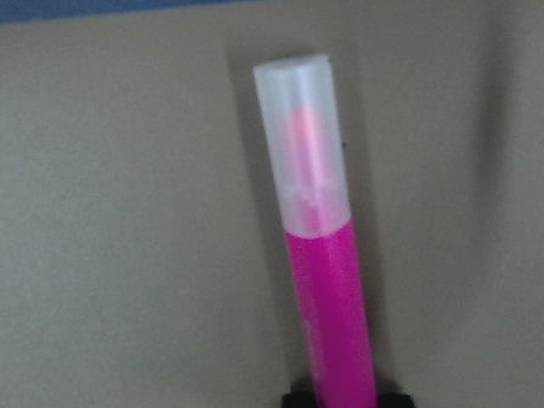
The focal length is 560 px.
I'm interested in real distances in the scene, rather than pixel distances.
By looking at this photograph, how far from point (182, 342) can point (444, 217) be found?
0.246 ft

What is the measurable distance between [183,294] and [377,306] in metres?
0.049

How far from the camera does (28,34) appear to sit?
122mm

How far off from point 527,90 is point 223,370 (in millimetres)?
102

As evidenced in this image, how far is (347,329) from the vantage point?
130 mm

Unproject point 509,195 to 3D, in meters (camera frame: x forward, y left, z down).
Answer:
(0.127, -0.055, -0.002)

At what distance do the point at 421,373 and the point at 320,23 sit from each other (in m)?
0.093

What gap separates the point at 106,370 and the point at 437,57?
116 millimetres

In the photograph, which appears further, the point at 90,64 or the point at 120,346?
the point at 120,346

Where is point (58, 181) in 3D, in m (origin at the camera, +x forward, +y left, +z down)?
(0.134, 0.050, -0.005)

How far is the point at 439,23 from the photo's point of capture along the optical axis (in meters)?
0.115

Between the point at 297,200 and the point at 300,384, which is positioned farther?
the point at 300,384

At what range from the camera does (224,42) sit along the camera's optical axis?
120 mm

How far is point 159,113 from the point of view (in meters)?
0.126

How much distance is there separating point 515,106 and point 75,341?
0.124 metres

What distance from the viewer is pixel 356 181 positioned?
128mm

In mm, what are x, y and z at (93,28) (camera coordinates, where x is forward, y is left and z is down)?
(120, 37, -36)

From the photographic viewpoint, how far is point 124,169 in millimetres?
132

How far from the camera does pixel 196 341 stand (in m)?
0.148

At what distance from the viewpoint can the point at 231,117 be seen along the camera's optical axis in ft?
0.411
